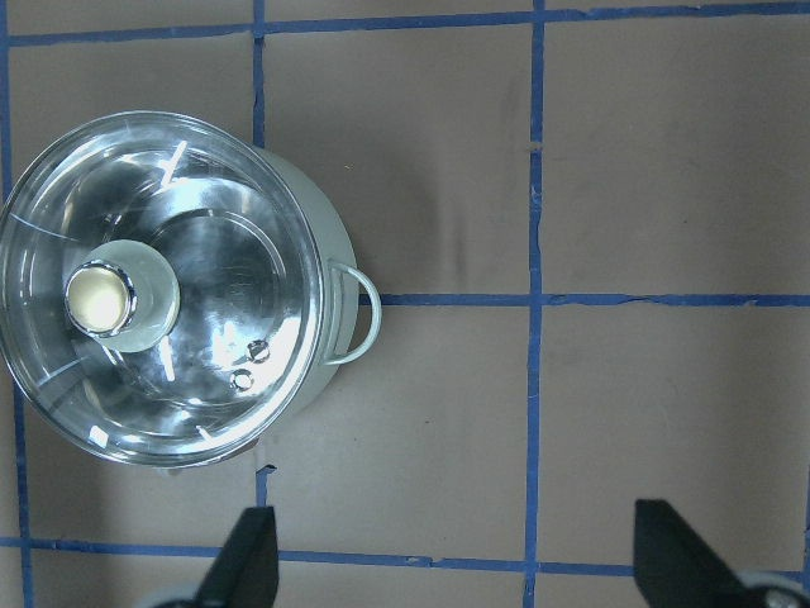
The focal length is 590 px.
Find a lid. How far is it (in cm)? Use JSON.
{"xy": [217, 367], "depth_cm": 49.4}
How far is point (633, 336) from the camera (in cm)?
50.4
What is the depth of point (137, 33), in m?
0.526
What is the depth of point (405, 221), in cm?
51.6
